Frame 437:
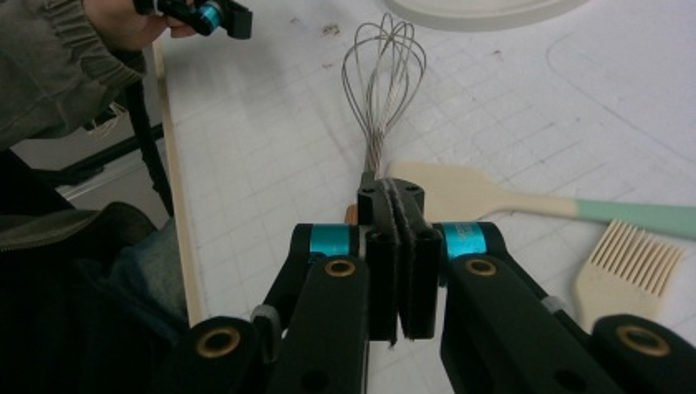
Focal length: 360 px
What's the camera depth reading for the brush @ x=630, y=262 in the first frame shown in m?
Approx. 0.161 m.
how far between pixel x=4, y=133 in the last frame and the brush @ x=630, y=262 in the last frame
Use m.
Approx. 0.449 m.
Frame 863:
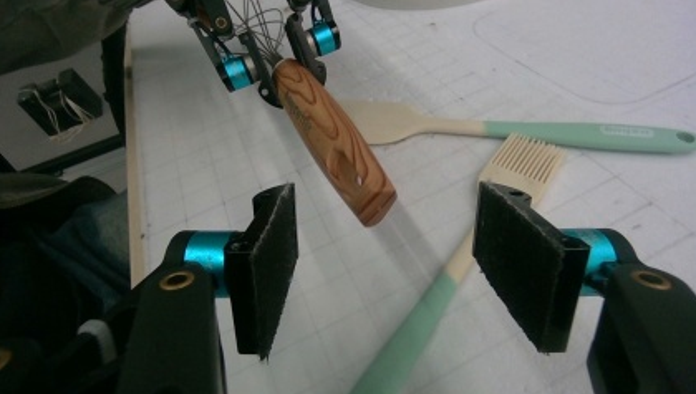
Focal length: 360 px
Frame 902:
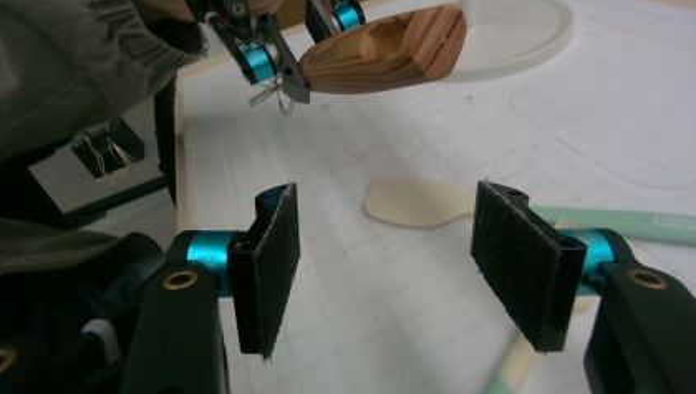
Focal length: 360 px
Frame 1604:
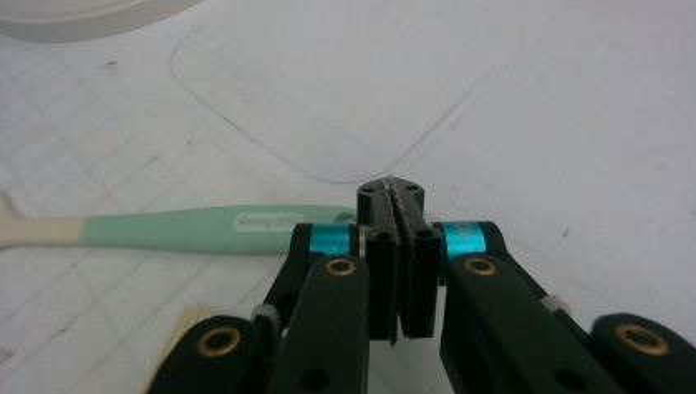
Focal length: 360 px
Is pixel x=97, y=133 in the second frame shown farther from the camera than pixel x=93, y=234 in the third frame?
Yes.
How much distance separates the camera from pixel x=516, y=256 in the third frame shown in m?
Approx. 0.083 m.
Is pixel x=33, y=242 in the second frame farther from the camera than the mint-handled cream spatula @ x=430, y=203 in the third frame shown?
Yes.
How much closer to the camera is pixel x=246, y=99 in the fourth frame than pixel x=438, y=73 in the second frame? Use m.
0.096 m.
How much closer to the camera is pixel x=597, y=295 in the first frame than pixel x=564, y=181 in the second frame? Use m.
0.027 m.
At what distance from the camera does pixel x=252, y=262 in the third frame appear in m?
Approx. 0.069 m.
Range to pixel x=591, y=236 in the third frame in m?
Approx. 0.077 m.
